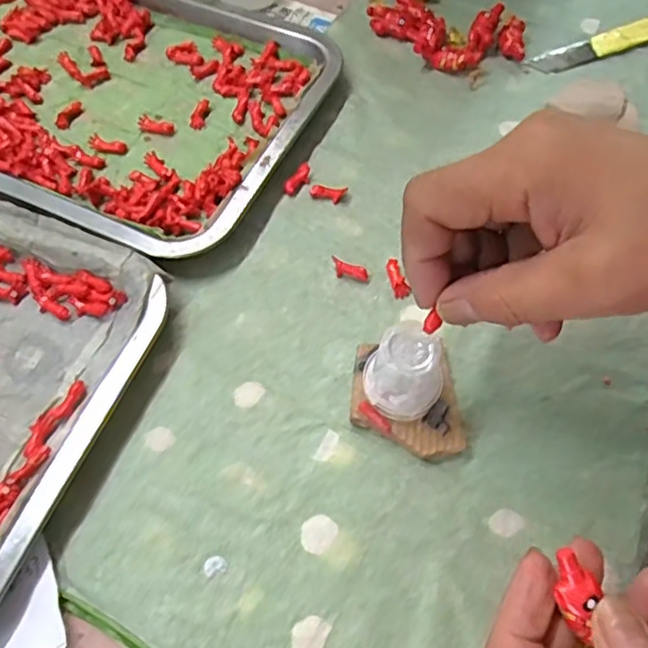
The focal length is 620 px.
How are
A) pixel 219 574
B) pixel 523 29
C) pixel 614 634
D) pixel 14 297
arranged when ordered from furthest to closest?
pixel 523 29 → pixel 14 297 → pixel 219 574 → pixel 614 634

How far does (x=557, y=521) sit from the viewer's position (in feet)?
0.946

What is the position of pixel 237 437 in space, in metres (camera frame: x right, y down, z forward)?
(-0.043, 0.057, 0.310)

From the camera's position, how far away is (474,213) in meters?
0.226

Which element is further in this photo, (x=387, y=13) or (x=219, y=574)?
(x=387, y=13)

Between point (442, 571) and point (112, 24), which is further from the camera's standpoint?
point (112, 24)

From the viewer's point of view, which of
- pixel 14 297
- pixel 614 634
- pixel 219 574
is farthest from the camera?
pixel 14 297

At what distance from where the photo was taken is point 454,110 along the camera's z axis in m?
0.416

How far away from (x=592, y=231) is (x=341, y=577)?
0.181m

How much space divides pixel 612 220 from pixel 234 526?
20.7 centimetres

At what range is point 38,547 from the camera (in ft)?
0.926

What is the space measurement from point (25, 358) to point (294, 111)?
8.65 inches

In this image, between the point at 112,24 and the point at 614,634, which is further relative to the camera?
the point at 112,24

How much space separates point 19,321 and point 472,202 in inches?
10.12

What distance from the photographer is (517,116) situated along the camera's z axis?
41.1 centimetres

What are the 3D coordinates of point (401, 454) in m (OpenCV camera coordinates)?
(0.038, 0.064, 0.305)

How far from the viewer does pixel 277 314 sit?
0.347 metres

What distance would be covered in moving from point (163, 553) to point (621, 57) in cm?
43.1

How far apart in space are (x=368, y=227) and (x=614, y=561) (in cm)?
21.8

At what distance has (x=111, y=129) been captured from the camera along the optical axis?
0.416 metres

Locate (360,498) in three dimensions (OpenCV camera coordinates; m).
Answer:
(0.017, 0.083, 0.296)

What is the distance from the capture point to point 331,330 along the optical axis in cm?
34.1

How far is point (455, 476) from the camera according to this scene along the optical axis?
0.985ft
